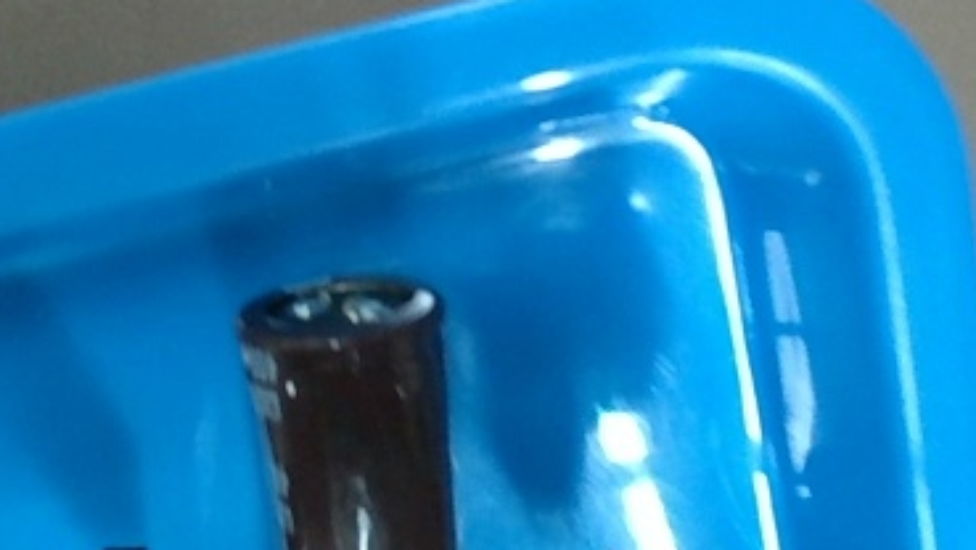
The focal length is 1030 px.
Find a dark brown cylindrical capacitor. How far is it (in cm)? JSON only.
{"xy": [339, 353], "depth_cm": 13.3}
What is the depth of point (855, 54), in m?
0.123
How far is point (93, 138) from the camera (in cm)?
12.2
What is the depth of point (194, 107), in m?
0.121
